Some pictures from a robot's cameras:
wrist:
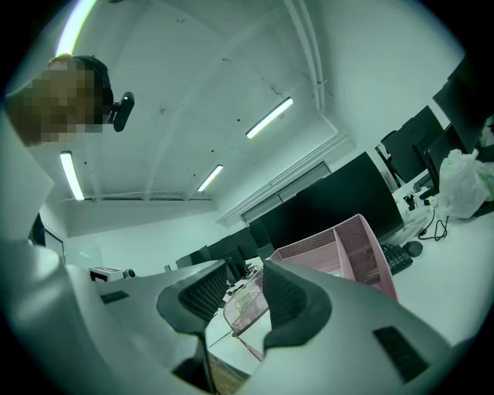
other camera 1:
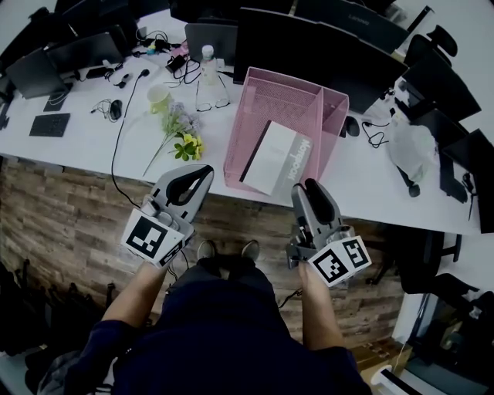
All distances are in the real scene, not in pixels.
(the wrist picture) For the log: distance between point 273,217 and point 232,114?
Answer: 2.54 m
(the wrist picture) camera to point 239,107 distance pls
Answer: 2.06 m
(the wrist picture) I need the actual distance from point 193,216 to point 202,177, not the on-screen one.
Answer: 1.37 m
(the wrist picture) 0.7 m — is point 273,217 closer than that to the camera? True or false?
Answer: true
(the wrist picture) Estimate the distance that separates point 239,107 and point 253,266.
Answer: 2.80 m
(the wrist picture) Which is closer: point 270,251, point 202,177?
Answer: point 270,251
